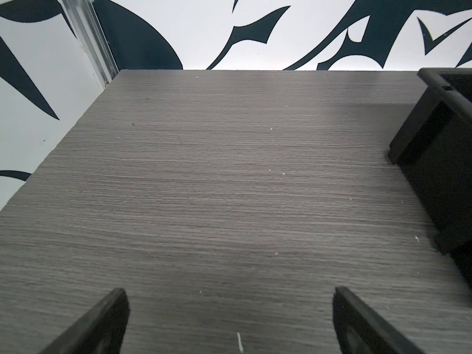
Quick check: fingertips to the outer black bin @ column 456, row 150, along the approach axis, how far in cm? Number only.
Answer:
9.7
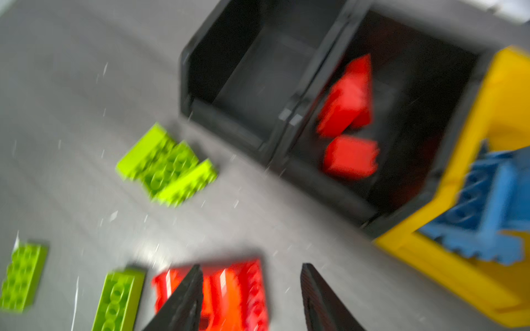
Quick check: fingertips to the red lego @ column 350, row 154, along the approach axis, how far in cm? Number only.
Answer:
10.5
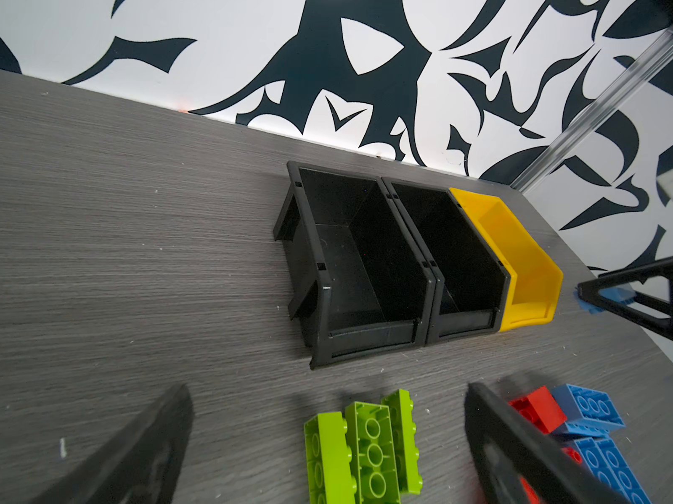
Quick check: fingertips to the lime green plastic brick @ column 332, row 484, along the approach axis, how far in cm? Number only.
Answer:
3.1
